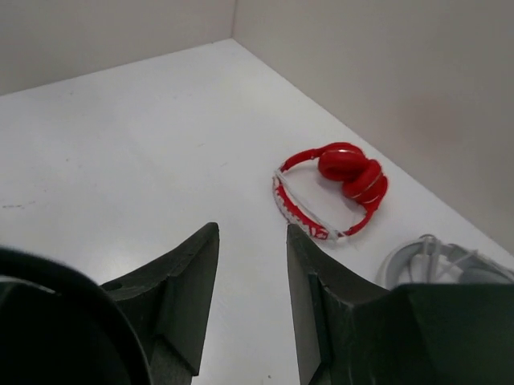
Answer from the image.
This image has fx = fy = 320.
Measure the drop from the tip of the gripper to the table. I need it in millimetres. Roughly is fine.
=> about 312 millimeters
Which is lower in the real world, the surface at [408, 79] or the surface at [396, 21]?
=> the surface at [408, 79]
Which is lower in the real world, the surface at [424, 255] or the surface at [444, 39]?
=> the surface at [424, 255]
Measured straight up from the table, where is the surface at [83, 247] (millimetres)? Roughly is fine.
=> about 0 millimeters
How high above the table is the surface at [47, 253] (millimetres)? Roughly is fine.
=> about 0 millimeters
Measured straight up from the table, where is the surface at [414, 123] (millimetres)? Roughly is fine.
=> about 100 millimeters
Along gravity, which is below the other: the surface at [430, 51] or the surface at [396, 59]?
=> the surface at [396, 59]
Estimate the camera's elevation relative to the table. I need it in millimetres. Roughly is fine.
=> about 440 millimeters
